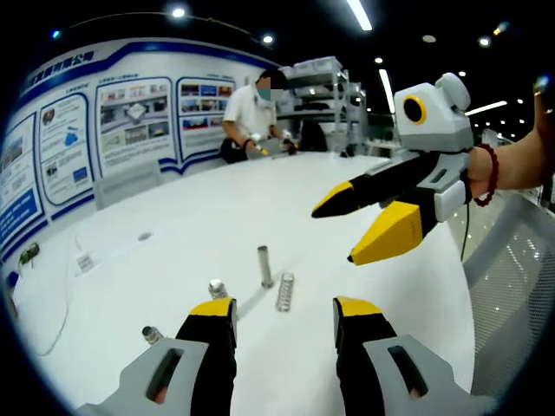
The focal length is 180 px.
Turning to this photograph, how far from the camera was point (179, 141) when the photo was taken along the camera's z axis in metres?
1.870

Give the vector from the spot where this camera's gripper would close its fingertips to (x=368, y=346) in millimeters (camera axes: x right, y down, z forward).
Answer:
(32, -4, -62)

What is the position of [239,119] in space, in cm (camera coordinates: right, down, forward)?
(-32.9, -73.2, 128.7)

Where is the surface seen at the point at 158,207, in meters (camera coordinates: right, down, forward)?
(-0.417, -0.016, 0.521)

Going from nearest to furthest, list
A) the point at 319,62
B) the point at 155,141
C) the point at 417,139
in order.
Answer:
the point at 417,139, the point at 155,141, the point at 319,62

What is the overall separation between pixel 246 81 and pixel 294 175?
261.7 centimetres

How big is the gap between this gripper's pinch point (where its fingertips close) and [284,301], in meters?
0.085

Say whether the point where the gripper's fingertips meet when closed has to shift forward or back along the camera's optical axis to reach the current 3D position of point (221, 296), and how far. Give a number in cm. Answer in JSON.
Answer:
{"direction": "forward", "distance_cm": 3.5}

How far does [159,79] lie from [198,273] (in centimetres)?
235.4

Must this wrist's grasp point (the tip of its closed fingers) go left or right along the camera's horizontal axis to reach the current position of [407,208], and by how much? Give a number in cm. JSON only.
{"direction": "right", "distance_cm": 6.8}

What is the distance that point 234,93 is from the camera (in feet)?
3.992

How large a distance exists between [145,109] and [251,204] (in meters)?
2.002

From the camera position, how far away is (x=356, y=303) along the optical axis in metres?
0.089

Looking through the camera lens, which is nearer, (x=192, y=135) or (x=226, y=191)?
(x=226, y=191)

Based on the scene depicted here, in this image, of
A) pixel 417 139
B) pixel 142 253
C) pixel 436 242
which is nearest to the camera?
pixel 417 139

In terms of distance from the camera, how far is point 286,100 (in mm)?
2296

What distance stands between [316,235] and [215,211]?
0.274 metres

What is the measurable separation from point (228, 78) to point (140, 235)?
2.738 meters

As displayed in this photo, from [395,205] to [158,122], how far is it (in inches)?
90.92

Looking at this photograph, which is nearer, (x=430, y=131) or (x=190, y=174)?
(x=430, y=131)

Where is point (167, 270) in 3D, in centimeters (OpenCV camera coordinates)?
(-18.2, 9.4, 24.3)

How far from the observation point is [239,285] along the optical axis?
0.730 feet

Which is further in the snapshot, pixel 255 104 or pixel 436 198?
pixel 255 104

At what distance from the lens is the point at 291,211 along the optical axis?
43.2 cm

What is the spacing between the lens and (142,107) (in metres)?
1.326

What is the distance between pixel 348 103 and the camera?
100.84 inches

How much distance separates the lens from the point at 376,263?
23.8 cm
